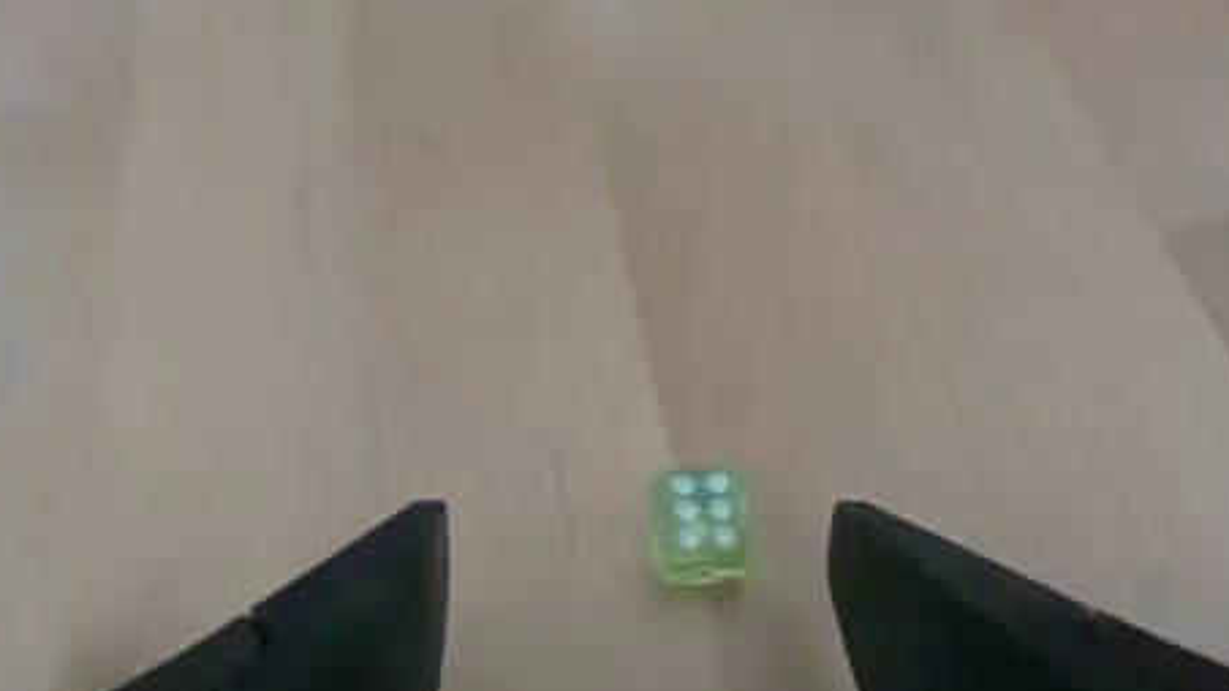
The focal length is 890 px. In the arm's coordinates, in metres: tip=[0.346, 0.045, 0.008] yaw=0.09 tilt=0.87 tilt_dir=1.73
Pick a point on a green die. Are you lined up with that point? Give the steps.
Green die: pixel (700, 529)
Where the gripper would land if lowered straight down: (647, 591)
Error right in the image ≈ 0.008 m
Error up in the image ≈ 0.008 m
Image right, in the arm's axes = (cos(yaw), sin(yaw)) = (cos(0.09), sin(0.09)) = (0.996, 0.090)
Image up, in the arm's axes = (-sin(yaw), cos(yaw)) = (-0.090, 0.996)
Move = error right × image right + error up × image up = 0.008 × (0.996, 0.090) + 0.008 × (-0.090, 0.996) = (0.007, 0.009) m
New position = tip + move = (0.346, 0.045) + (0.007, 0.009) = (0.353, 0.054) m
Length of the move = √(0.007² + 0.009²) = 0.011 m
Lined up (within 0.02 m)? 0.011 < 0.02, so yes
